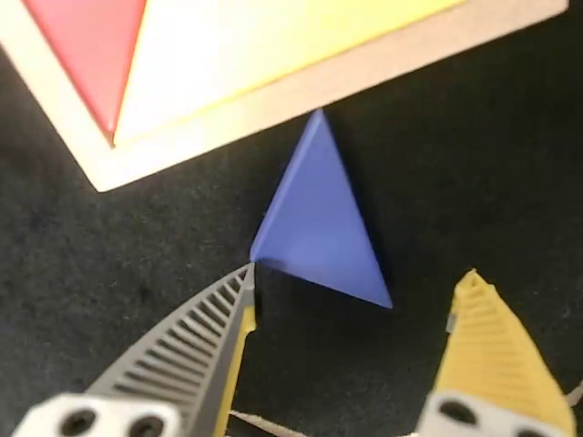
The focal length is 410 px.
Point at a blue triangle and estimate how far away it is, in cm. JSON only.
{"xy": [319, 228], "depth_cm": 11.9}
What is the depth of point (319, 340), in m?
0.144
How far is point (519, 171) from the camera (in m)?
0.116
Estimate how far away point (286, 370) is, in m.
0.150
